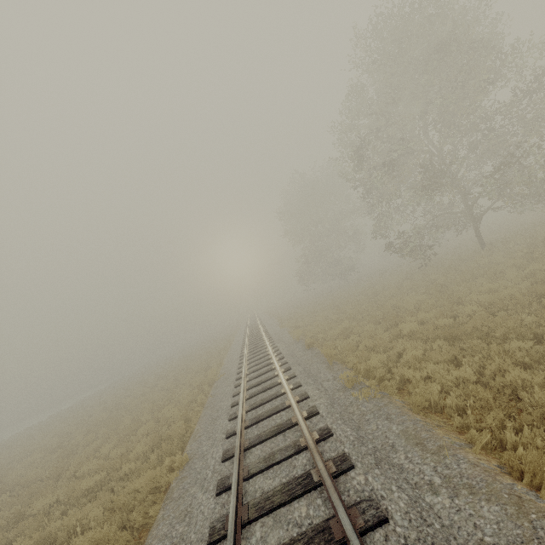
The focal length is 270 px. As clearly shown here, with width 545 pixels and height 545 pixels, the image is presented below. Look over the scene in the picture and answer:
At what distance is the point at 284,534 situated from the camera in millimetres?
3740

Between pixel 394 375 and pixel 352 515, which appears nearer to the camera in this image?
pixel 352 515

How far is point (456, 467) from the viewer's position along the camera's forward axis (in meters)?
3.80

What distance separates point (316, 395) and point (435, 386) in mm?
2956

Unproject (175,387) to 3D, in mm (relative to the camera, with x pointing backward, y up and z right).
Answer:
(-18453, -7814, -6545)

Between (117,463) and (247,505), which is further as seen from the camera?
(117,463)

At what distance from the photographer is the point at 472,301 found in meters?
10.8

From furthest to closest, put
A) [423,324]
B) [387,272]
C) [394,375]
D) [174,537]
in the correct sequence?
[387,272]
[423,324]
[394,375]
[174,537]

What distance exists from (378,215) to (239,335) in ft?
66.3

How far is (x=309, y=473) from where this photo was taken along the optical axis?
4.61 m

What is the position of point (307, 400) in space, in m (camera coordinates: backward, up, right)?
(-7.45, -3.51, 0.97)

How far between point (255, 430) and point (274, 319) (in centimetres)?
2752

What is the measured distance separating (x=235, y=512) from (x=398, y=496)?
244 centimetres

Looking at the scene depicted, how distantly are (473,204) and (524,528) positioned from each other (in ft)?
71.2

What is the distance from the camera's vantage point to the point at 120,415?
18734 mm

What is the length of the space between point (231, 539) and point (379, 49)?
75.0ft

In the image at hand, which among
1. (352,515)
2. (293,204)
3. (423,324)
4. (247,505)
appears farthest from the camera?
(293,204)

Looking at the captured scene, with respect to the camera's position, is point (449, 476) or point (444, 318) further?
point (444, 318)

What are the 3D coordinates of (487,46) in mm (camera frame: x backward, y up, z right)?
(-14672, 12173, 11577)

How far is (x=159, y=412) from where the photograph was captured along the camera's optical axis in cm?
1379

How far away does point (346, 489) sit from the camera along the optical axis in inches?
159
